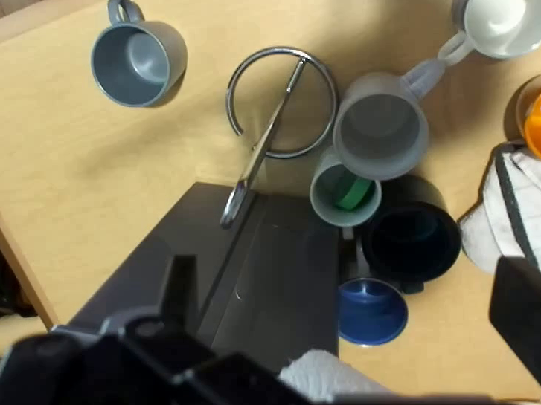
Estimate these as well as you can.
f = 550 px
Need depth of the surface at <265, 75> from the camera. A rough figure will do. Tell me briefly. Roughly 65 cm from the viewpoint.
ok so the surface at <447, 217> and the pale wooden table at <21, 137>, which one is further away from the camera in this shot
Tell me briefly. The more distant is the pale wooden table at <21, 137>.
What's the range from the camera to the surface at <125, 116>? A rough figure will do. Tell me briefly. About 70 cm from the camera.
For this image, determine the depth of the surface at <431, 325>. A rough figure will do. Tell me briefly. Looks like 76 cm.
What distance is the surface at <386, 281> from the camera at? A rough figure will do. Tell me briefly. 65 cm from the camera.
